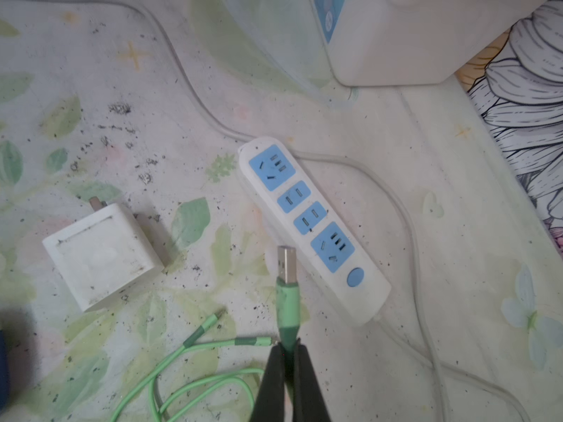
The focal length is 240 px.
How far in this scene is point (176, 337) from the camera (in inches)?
7.78

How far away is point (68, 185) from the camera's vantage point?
0.209 meters

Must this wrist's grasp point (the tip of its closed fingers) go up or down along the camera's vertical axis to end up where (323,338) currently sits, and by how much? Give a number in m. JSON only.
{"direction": "down", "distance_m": 0.062}

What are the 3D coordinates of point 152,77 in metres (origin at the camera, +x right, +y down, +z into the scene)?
(-0.131, -0.127, 0.253)

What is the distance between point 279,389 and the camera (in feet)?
0.223

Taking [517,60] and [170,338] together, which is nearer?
[170,338]

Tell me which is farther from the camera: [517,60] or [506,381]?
[517,60]

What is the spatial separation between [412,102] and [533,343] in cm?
33.3

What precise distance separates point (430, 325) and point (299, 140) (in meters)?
0.245

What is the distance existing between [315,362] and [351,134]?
24.3 cm

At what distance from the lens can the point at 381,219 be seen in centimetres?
27.5

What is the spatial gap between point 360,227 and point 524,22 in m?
0.366

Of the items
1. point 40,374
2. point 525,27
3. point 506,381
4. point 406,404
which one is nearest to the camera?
point 40,374

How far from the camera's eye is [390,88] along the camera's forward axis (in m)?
0.332

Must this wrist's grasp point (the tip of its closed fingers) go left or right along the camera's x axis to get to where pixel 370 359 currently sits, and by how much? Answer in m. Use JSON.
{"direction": "right", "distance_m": 0.086}

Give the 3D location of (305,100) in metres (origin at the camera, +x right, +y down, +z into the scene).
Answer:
(0.031, -0.126, 0.293)

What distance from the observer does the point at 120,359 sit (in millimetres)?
186

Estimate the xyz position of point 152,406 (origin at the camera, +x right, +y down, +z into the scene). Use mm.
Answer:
(-100, 141, 181)

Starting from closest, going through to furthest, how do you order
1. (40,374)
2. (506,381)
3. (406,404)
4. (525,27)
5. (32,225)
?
(40,374) < (32,225) < (406,404) < (506,381) < (525,27)

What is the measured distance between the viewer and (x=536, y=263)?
12.43 inches

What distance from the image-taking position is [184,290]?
0.682ft

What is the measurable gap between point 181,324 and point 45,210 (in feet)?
0.463

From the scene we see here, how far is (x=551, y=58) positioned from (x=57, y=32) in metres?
0.587

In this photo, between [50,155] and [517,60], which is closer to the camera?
[50,155]

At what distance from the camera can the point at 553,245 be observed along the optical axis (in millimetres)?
334

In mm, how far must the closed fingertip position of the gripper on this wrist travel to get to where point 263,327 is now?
132

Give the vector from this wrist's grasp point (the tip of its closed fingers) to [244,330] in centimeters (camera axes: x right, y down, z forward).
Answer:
(-3.7, 4.6, 11.7)
